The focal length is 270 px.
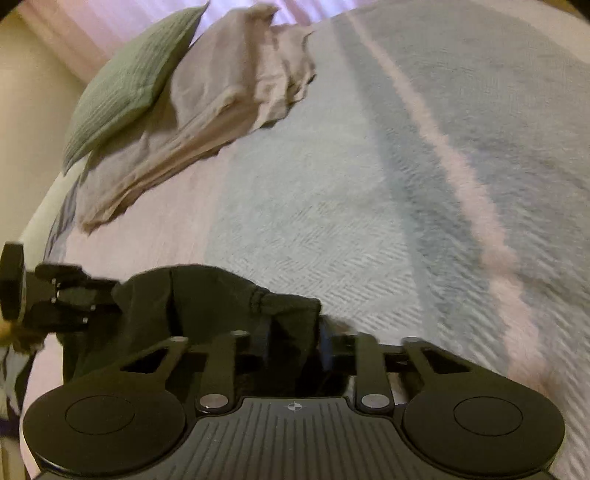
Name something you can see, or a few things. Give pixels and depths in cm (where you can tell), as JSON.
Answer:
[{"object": "folded beige blanket", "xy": [222, 111], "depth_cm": 41.0}, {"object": "pants", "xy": [206, 295]}, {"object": "green pillow", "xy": [132, 82], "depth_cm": 39.1}]

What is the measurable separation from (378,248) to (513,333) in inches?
4.79

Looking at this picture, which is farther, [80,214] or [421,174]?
[80,214]

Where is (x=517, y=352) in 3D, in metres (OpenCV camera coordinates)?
(0.139, 0.057, 0.119)

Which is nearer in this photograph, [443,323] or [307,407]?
[307,407]

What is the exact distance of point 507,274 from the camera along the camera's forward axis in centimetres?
14.5

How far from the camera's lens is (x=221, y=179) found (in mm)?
406

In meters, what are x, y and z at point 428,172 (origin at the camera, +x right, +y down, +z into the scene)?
(0.126, -0.076, 0.221)

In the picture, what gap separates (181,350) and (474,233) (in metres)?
0.199

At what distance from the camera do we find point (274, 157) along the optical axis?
0.359m

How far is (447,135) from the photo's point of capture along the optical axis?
0.747 ft

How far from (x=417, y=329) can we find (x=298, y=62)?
0.543 metres

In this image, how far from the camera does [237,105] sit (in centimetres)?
40.3

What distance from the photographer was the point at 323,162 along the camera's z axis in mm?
300

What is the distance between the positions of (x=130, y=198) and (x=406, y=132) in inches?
22.97

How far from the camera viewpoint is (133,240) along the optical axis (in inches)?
18.71

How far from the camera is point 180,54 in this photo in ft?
1.528

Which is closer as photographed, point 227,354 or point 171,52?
point 227,354
